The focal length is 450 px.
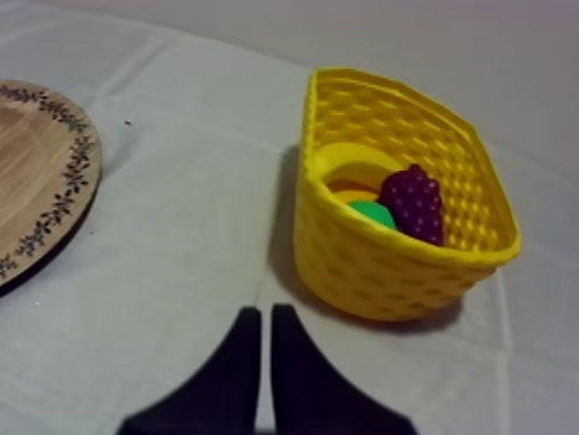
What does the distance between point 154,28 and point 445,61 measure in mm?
420

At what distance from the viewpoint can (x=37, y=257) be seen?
281 millimetres

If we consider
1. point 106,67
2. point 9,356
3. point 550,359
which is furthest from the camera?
point 106,67

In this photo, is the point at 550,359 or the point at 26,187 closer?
the point at 26,187

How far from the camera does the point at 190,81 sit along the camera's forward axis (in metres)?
0.514

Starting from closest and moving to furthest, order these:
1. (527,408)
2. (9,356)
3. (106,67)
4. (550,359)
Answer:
(9,356) < (527,408) < (550,359) < (106,67)

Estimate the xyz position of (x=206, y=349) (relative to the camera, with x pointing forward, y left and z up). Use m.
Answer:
(0.287, 0.055, -0.088)

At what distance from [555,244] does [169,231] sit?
1.515 feet

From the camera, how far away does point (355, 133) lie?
436mm

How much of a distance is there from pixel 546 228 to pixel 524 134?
0.174m

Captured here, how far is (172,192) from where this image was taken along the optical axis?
381 millimetres

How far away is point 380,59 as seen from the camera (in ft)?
1.954

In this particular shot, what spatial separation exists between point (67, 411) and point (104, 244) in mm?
134

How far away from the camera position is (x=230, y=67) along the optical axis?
1.841 feet

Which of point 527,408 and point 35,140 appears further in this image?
point 35,140

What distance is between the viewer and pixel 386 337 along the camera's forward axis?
0.336 m

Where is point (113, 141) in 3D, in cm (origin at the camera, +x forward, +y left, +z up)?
(40.4, 16.8, 7.3)

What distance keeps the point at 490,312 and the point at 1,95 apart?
546 millimetres

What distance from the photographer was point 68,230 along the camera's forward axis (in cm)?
30.5

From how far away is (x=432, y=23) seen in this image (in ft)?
1.811

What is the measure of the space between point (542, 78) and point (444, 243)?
14.48 inches

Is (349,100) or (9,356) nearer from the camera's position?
(9,356)

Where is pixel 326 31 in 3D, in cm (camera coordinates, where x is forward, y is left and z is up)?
(58.5, -5.2, 25.7)
